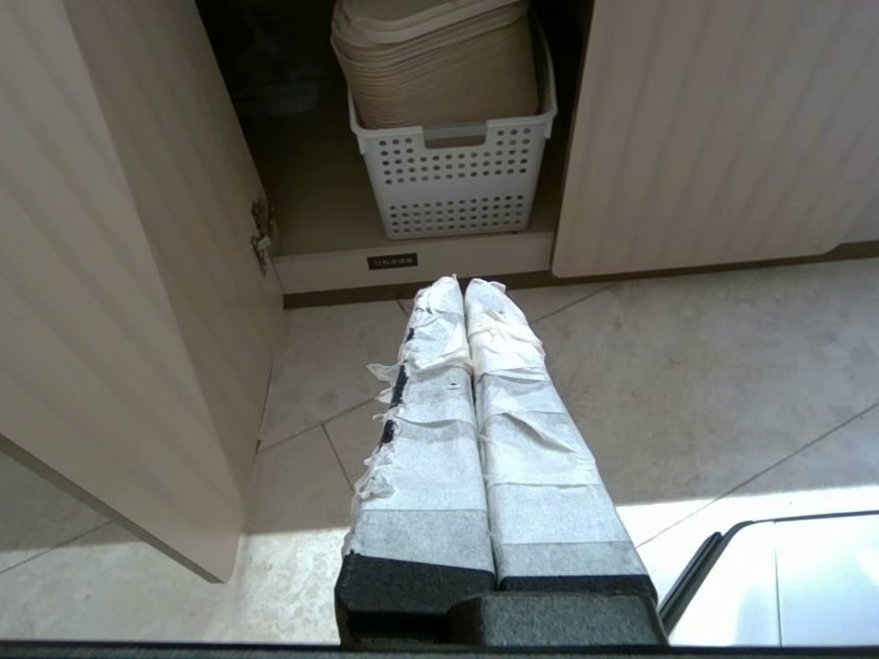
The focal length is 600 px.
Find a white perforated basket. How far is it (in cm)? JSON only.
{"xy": [454, 190], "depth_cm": 83.8}
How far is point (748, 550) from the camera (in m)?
0.448
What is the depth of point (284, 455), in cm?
81.5
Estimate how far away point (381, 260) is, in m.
0.865
